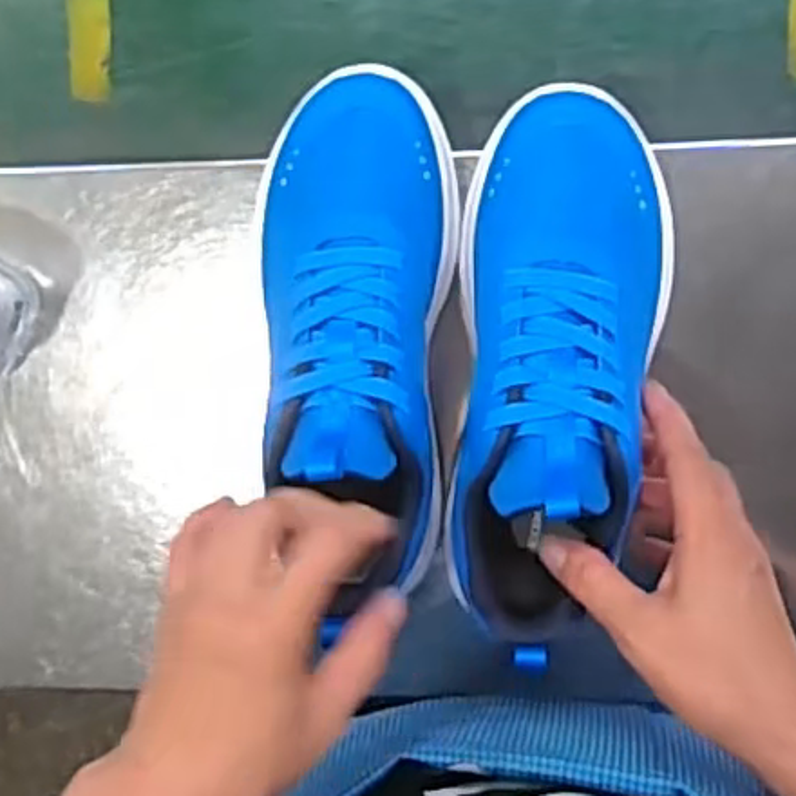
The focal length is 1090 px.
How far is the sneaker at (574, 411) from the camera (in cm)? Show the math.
Edge pixels: (571, 81), (538, 667)
Real size across the line of sight ≈ 24.3 cm
Apparent size = √((571 - 538)² + (667 - 81)²) = 587 px
Distance = focal length × real size / apparent size = 1090 × 24.3 / 587 = 45.1 cm
